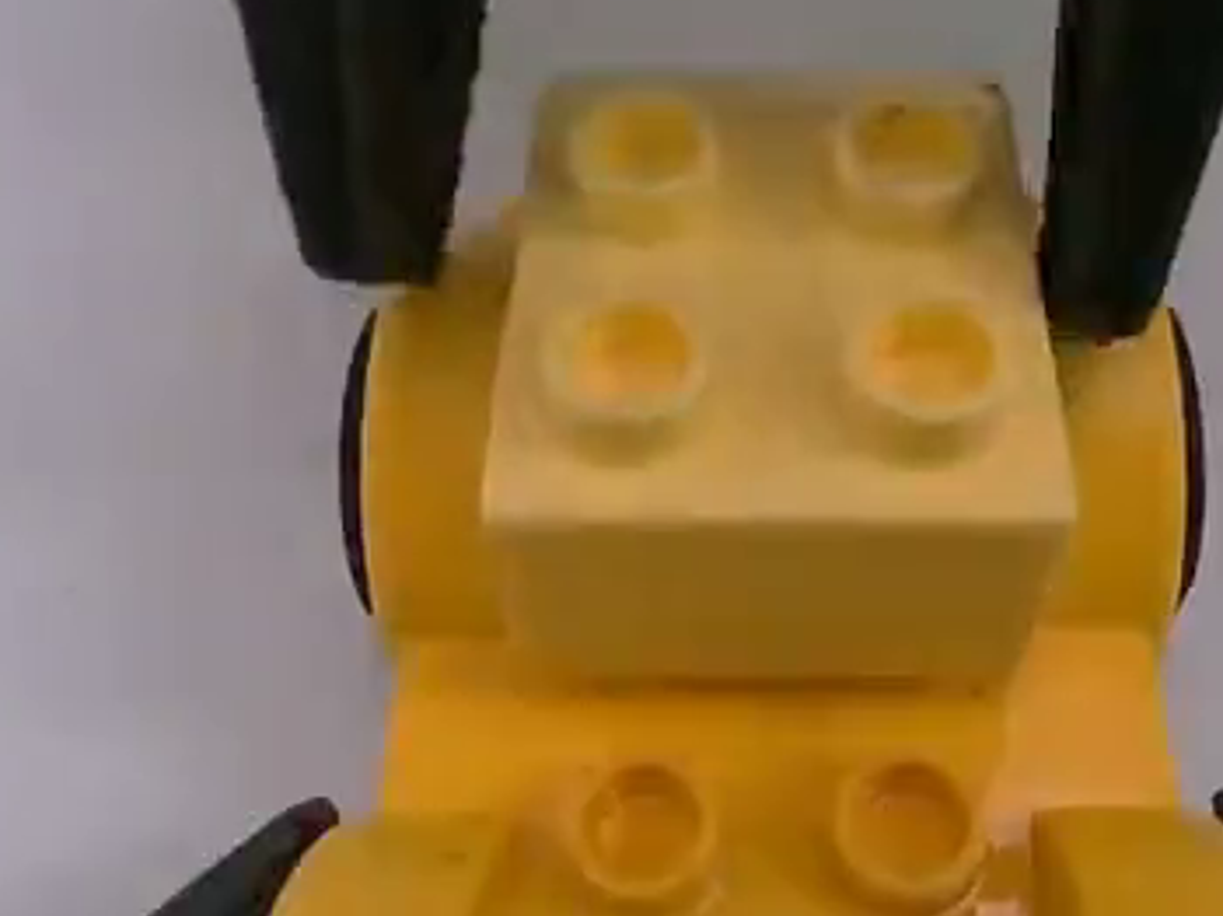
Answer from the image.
> check: width of the pale block at (780, 596) < 2.8 inches?
Yes
> Checking: how far is the pale block at (780, 596) from my camera right now? Roughly is fine. Don't use digits.
Three inches
